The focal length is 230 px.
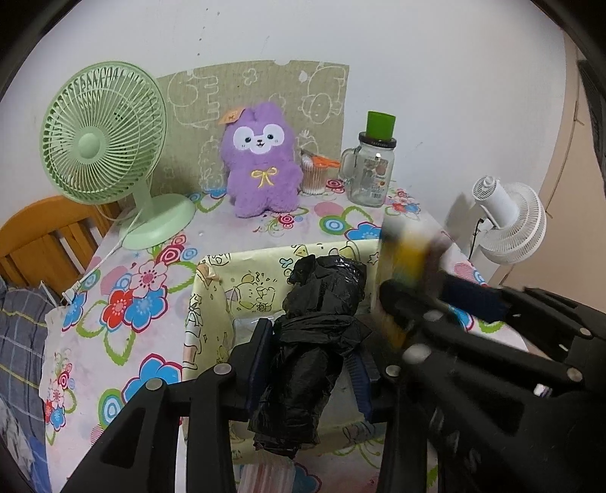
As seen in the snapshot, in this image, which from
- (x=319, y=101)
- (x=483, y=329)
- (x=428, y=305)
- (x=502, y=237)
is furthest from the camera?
(x=502, y=237)

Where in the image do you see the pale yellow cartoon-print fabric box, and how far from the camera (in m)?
(242, 273), 0.201 m

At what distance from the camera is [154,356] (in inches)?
8.30

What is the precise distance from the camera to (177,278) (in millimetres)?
296

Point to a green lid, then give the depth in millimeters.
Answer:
(380,126), 339 millimeters

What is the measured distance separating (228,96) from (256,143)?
0.140 meters

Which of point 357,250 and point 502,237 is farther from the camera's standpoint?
point 502,237

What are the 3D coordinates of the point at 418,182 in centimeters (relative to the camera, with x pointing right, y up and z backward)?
(32.5, 23.8, -58.3)

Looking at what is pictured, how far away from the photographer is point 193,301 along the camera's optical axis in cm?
15.3

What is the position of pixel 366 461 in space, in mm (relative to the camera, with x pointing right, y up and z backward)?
(54, -176, -149)

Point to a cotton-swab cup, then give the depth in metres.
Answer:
(314, 178), 0.444 metres

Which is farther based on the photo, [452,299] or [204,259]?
[204,259]

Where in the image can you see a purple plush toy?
(261, 163)

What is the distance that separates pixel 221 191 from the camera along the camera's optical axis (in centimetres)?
47.5

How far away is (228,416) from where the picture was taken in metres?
0.060

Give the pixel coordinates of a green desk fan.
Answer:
[102, 148]

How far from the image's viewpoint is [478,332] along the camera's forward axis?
243mm

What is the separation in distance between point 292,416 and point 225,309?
15.5 cm

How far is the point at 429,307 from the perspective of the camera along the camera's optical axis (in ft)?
0.302

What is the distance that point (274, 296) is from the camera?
0.735ft

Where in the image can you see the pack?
(409, 258)

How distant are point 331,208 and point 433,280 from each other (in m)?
0.345

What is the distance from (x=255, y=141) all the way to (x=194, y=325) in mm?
329
